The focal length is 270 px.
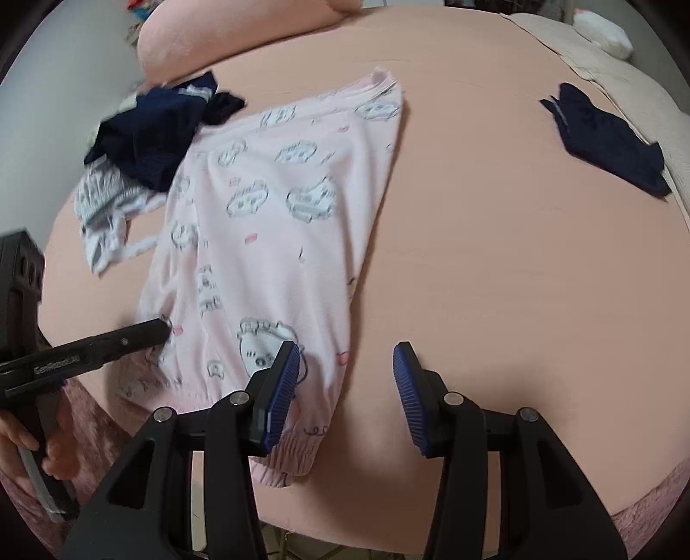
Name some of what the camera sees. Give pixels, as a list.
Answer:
- pink pillow (207,38)

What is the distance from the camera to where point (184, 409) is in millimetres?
143

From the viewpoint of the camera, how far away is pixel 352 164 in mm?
166

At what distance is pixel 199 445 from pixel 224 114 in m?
0.352

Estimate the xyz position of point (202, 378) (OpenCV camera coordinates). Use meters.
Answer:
(-0.086, 0.057, 0.143)

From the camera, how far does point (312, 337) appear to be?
131mm

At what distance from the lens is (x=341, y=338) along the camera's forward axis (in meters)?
0.133

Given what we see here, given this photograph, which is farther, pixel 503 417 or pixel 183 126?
pixel 183 126

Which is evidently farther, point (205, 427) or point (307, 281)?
point (307, 281)

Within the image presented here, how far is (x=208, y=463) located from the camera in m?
0.050

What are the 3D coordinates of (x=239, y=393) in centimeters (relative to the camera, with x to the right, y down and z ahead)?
(-3.4, 3.6, 7.9)

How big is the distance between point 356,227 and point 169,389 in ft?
0.557

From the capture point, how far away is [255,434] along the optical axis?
2.58 inches

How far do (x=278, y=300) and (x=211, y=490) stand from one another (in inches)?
4.03

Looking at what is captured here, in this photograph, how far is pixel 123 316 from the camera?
0.642ft

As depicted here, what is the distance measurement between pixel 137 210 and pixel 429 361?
34.9 centimetres

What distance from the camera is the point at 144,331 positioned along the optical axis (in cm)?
14.3
